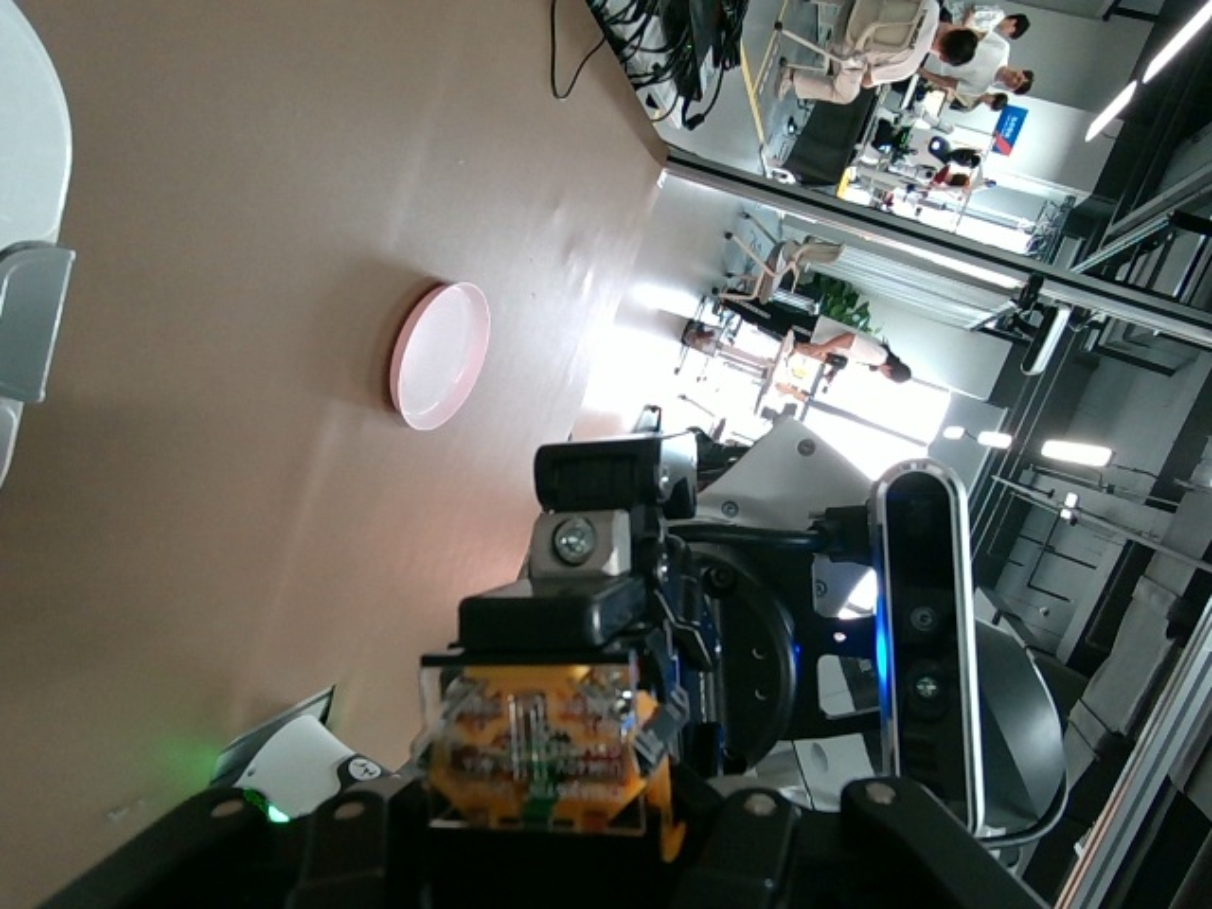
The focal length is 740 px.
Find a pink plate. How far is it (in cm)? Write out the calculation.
Position in the image: (444, 339)
Endpoints: (415, 427), (463, 283)
Apparent size = sqrt((463 - 415)^2 + (427 - 283)^2) = 152 px
Actual size: about 18.0 cm
Distance from the camera = focal length * actual size / apparent size = 740 * 18.0 / 152 = 87.6 cm
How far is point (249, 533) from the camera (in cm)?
68.9
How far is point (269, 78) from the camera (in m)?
0.521
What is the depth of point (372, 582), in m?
0.950
